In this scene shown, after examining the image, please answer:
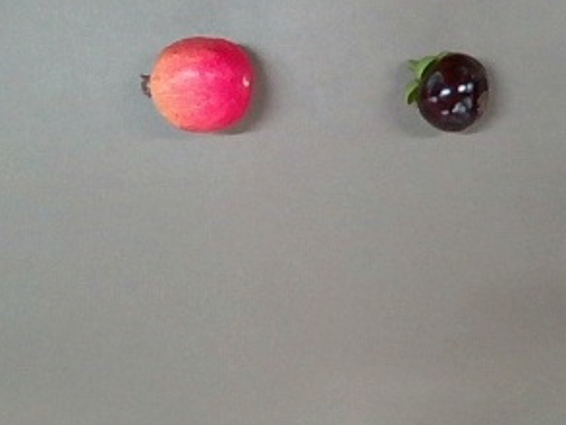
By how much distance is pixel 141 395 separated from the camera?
704mm

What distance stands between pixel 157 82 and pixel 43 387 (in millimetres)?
314

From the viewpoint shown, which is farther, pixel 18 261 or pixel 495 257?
pixel 18 261

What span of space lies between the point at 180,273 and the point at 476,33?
327 millimetres

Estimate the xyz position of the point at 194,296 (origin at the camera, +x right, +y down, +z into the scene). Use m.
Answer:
(-0.076, 0.074, 0.680)

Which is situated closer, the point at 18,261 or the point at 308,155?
the point at 308,155

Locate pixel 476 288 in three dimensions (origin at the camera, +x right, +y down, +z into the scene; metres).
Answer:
(0.166, 0.066, 0.628)

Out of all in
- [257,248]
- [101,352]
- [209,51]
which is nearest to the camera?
[209,51]

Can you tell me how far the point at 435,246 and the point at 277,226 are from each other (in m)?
0.137

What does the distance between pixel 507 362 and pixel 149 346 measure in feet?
1.041

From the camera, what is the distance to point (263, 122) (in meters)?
0.642

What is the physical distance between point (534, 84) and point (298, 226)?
0.232m

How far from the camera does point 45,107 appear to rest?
2.223ft

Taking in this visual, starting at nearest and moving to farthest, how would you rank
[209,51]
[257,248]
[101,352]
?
[209,51] < [257,248] < [101,352]

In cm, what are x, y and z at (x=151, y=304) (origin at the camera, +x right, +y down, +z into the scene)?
(-11.4, 8.1, 68.8)

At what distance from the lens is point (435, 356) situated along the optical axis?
645mm

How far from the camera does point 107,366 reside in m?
0.706

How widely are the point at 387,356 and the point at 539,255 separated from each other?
0.522 feet

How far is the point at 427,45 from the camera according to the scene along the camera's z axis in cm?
60.5

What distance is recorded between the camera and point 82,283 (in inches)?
27.46

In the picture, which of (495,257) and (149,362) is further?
(149,362)

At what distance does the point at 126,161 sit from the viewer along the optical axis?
0.672 metres

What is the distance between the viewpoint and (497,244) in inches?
24.37
